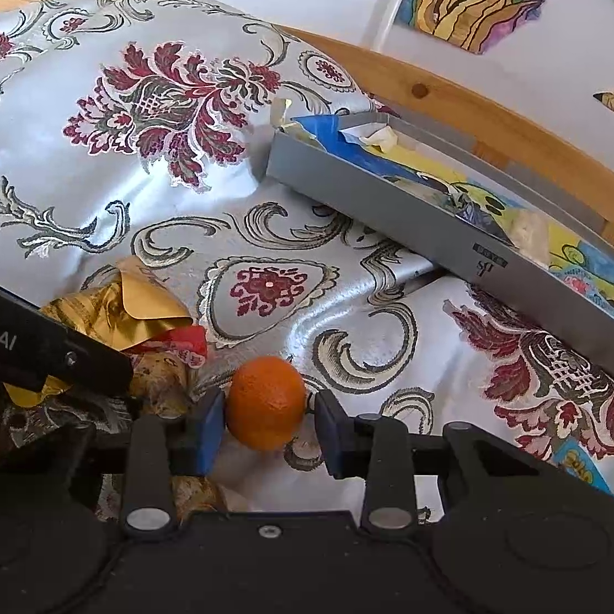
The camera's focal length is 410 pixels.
1. need width of the orange at (x=266, y=394)
Give it in cm.
2.6 centimeters
2. If you measured straight from the patterned cloth at (x=49, y=140) to the orange at (x=266, y=394) with a ruler, what would you get?
a: 38.7 centimeters
b: 22.2 centimeters
c: 67.4 centimeters
b
3. From the camera, how far is the patterned cloth at (x=49, y=140)?
a: 5.9 centimeters
b: 23.0 centimeters
c: 14.6 centimeters
d: 9.3 centimeters
b
